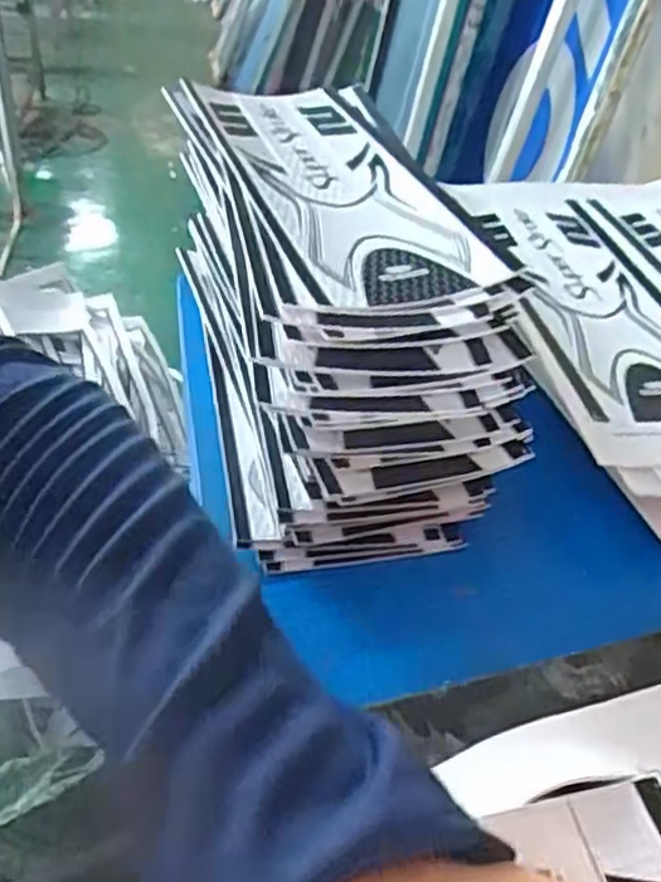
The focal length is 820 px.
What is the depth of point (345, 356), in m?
0.385
